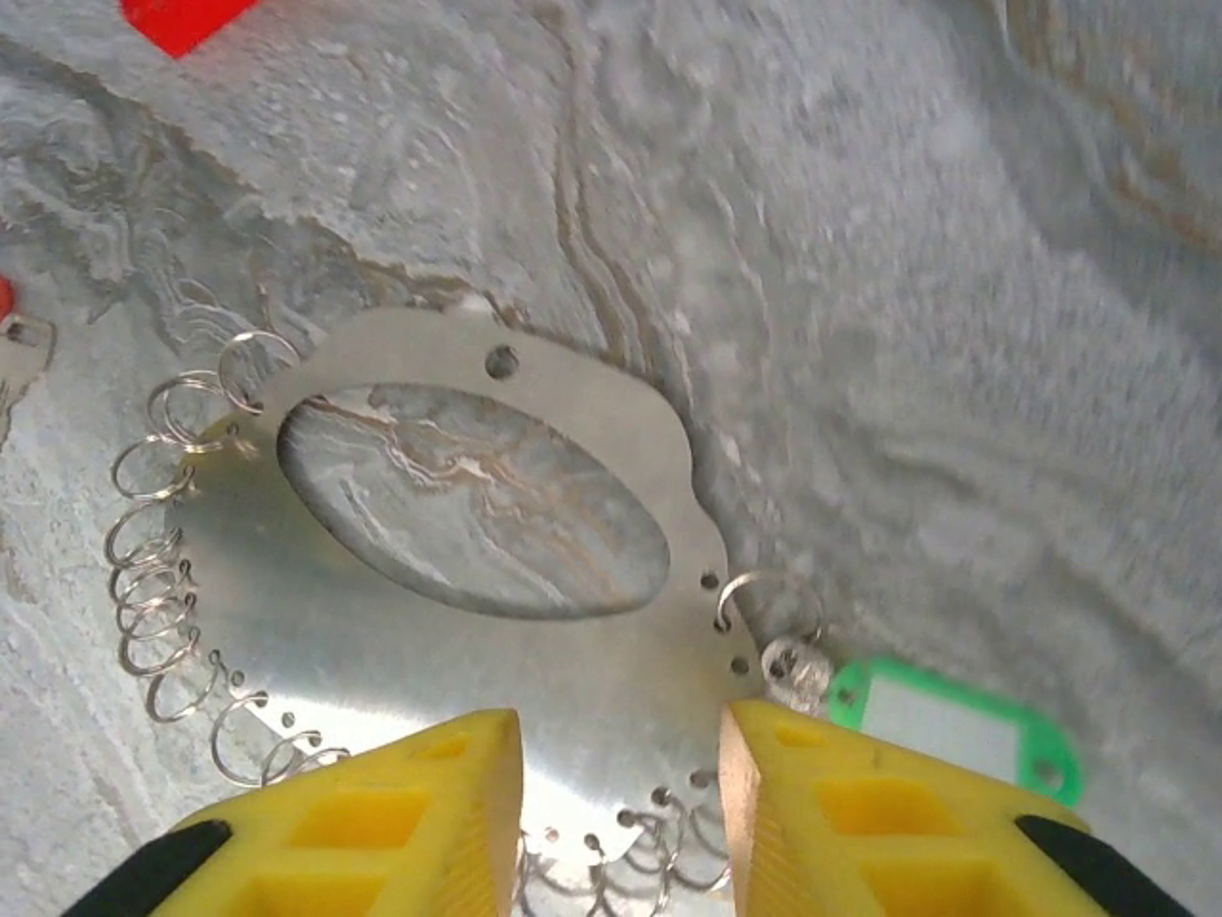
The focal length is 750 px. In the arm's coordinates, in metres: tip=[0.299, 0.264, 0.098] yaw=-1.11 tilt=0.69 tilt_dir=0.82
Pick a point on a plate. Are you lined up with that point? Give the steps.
Plate: pixel (611, 679)
Where the gripper would land if lowered straight down: (722, 680)
Error right in the picture ≈ -0.026 m
Error up in the picture ≈ 0.001 m
Picture right, in the arm's axes = (cos(yaw), sin(yaw)) = (cos(-1.11), sin(-1.11)) = (0.445, -0.896)
Picture up, in the arm's axes = (-sin(yaw), cos(yaw)) = (0.896, 0.445)
Move = error right · picture right + error up · picture up = -0.026 · (0.445, -0.896) + 0.001 · (0.896, 0.445) = (-0.011, 0.024) m
New position = tip + move = (0.299, 0.264) + (-0.011, 0.024) = (0.288, 0.288) m
Distance to move = √((-0.011)² + 0.024²) = 0.026 m
Lined up (within 0.02 m)? 0.026 ≥ 0.02, so no
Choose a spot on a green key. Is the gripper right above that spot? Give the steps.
Green key: pixel (961, 740)
Where the gripper would land if lowered straight down: (722, 680)
Error right in the picture ≈ 0.049 m
Error up in the picture ≈ -0.012 m
Picture right, in the arm's axes = (cos(yaw), sin(yaw)) = (cos(-1.11), sin(-1.11)) = (0.445, -0.896)
Picture up, in the arm's axes = (-sin(yaw), cos(yaw)) = (0.896, 0.445)
Move = error right · picture right + error up · picture up = 0.049 · (0.445, -0.896) + (-0.012) · (0.896, 0.445) = (0.011, -0.049) m
New position = tip + move = (0.299, 0.264) + (0.011, -0.049) = (0.310, 0.215) m
Distance to move = √(0.011² + (-0.049)²) = 0.050 m
Lined up (within 0.02 m)? 0.050 ≥ 0.02, so no
